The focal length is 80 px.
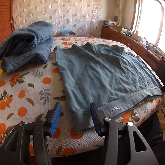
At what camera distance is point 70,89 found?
0.460 feet

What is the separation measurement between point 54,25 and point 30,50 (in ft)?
6.271

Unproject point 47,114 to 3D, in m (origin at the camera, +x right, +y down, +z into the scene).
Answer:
(-0.042, 0.038, 0.082)

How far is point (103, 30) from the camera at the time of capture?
180.1 centimetres

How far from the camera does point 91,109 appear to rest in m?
0.107

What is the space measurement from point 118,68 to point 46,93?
0.664ft

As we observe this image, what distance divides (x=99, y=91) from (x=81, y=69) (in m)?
0.074

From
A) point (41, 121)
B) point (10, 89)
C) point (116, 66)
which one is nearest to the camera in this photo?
point (41, 121)

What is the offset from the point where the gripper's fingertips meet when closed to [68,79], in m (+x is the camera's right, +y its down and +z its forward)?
(-0.017, -0.044, 0.026)

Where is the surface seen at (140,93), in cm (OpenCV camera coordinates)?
(15.3, 2.7, 16.3)

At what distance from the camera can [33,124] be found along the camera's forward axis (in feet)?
0.210

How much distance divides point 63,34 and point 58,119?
6.279ft

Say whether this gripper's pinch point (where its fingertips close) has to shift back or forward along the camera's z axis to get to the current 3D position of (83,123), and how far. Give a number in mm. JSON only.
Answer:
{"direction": "back", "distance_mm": 26}

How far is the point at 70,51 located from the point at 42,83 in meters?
0.152

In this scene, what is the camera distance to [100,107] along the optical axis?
0.414ft

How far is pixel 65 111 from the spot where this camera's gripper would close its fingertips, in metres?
0.019

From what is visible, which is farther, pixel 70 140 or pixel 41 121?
pixel 70 140

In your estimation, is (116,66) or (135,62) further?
(135,62)

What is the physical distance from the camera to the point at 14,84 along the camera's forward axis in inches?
5.32

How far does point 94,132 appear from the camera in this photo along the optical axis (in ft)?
0.332

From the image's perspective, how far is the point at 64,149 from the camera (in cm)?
7.7

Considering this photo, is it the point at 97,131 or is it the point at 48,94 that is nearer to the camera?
the point at 97,131

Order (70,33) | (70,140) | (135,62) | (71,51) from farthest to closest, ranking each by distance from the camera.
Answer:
(70,33), (135,62), (71,51), (70,140)

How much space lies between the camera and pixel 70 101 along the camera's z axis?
0.124 m

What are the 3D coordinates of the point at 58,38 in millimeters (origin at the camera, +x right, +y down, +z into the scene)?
(-121, -229, 352)

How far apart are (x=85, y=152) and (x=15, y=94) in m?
0.174

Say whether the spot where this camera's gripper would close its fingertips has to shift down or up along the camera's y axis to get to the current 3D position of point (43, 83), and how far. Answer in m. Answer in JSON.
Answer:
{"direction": "up", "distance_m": 0.036}
